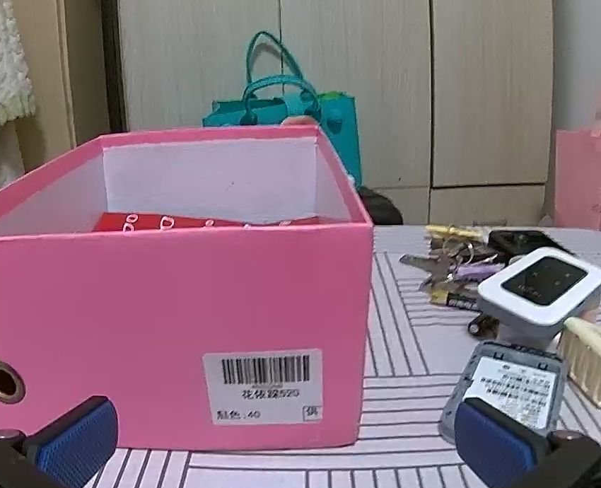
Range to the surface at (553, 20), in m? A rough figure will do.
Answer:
It's roughly 1.24 meters from the lens.
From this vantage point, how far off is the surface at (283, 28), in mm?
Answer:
Around 1120 millimeters.
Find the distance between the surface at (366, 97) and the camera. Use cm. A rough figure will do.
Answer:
The depth is 120 centimeters.
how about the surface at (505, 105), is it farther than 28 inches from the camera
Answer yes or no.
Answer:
yes
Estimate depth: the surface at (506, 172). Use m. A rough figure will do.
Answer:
Looks like 1.31 meters.
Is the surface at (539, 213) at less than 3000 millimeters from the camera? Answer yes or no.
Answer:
yes
